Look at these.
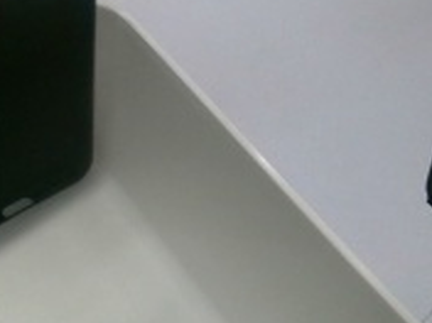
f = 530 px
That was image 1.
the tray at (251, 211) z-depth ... 18.3 centimetres
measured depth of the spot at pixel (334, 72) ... 34.5 centimetres
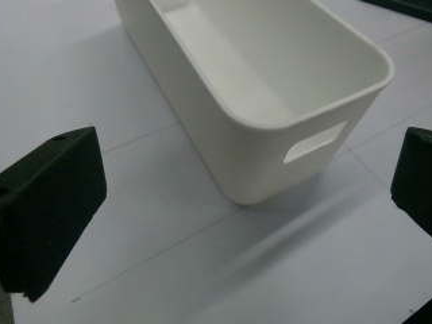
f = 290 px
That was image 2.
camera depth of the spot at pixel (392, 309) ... 17.0 centimetres
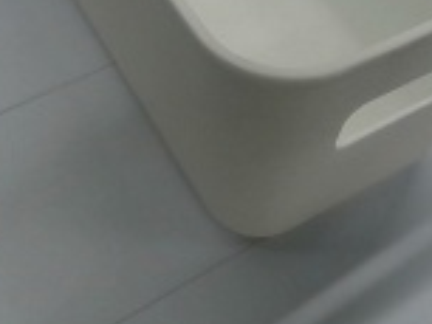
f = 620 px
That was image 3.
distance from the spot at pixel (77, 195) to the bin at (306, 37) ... 10.9 centimetres
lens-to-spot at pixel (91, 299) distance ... 19.5 centimetres
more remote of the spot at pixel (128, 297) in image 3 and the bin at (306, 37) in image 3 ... the bin at (306, 37) in image 3
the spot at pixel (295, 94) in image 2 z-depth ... 23.5 centimetres
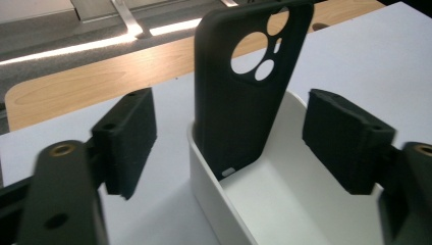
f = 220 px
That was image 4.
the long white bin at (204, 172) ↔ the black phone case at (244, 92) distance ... 6.1 centimetres
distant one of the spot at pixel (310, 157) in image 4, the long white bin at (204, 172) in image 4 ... the spot at pixel (310, 157) in image 4
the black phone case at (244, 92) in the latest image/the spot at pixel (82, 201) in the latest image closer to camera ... the spot at pixel (82, 201) in the latest image
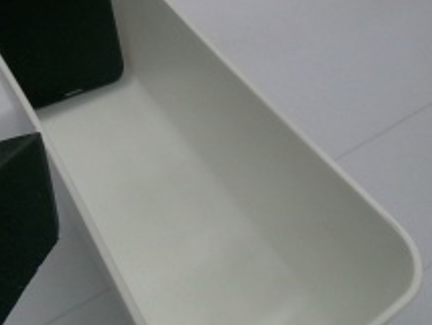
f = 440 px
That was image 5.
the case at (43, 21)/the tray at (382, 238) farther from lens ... the case
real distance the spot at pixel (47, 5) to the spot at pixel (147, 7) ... 6.4 centimetres
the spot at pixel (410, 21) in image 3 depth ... 20.7 centimetres
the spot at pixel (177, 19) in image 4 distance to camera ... 155.4 centimetres
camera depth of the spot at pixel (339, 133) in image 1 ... 31.7 centimetres
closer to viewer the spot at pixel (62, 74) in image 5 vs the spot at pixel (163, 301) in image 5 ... the spot at pixel (163, 301) in image 5
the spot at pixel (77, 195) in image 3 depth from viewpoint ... 21.4 centimetres
